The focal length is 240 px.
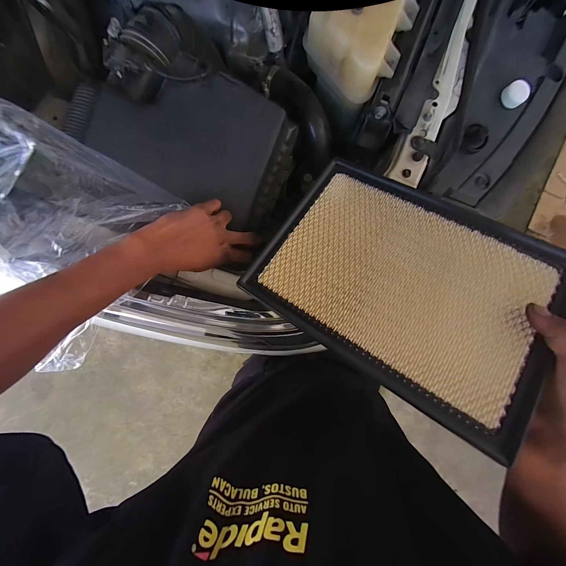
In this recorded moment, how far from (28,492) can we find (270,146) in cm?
46.4

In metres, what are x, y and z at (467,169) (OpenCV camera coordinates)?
(0.337, -0.207, 0.441)

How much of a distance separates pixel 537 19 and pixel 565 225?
1598mm

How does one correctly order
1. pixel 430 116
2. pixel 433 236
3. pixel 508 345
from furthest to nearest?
pixel 430 116 → pixel 433 236 → pixel 508 345

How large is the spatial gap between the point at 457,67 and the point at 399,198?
0.344 metres

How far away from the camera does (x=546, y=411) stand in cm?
24.6

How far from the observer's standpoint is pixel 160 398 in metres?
1.421

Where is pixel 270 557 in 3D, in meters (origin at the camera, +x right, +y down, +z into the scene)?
(-0.009, 0.192, 0.169)

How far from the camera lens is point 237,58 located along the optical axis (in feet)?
1.856

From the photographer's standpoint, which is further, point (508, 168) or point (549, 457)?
point (508, 168)

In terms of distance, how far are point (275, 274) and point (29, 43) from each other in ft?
2.814

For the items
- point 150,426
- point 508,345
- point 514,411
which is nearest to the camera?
point 514,411

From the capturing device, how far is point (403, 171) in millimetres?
423

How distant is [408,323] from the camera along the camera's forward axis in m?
0.271

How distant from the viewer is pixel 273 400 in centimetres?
36.4

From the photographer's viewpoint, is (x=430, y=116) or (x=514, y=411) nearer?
(x=514, y=411)

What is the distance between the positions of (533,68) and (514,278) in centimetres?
49.1

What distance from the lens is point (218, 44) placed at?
0.559 meters

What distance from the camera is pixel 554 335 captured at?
0.233m

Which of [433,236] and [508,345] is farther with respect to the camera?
[433,236]

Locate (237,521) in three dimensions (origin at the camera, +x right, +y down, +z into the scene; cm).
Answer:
(-3.7, 19.4, 19.6)

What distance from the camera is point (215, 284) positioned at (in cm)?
39.0

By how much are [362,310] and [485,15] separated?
610 millimetres
